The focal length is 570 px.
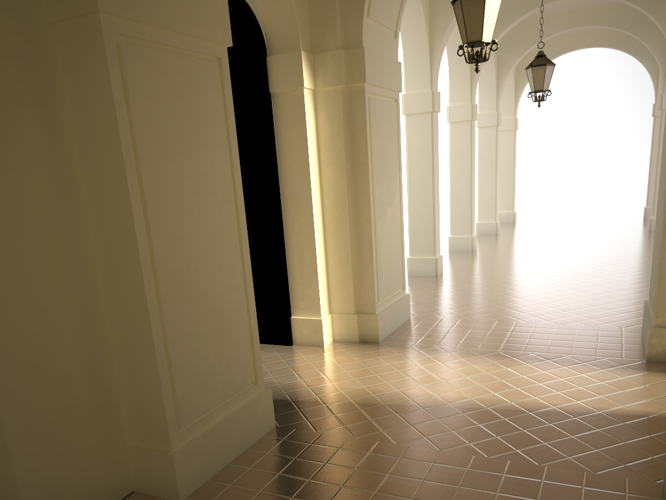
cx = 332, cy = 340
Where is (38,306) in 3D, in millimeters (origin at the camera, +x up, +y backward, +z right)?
(238, -3914, -2027)

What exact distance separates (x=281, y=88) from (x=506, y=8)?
9941mm

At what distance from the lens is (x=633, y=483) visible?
4435 mm

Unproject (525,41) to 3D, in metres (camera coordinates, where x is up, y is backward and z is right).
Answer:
(9.36, -17.81, 6.03)

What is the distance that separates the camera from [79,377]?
426 cm

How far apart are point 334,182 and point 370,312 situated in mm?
1929

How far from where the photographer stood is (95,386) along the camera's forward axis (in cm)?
440

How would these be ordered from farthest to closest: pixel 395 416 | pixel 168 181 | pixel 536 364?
1. pixel 536 364
2. pixel 395 416
3. pixel 168 181

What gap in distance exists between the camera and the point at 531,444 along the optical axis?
5155 mm

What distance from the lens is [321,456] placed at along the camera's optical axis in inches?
205

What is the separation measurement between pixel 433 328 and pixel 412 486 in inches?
186

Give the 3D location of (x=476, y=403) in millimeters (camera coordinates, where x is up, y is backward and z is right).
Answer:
(-669, -6114, 1539)

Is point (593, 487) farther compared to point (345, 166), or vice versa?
point (345, 166)

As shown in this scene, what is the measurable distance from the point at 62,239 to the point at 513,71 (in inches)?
839

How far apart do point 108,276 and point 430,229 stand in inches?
383

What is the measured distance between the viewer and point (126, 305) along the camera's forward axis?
4325 mm

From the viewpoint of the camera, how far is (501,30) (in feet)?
48.0

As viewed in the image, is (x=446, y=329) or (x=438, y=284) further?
(x=438, y=284)

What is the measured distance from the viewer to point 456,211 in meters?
16.4

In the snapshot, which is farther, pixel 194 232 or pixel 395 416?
pixel 395 416

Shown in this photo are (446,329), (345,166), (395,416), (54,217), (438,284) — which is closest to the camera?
(54,217)

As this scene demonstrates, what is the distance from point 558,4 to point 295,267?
13.6 metres

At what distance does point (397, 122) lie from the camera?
8.78 metres
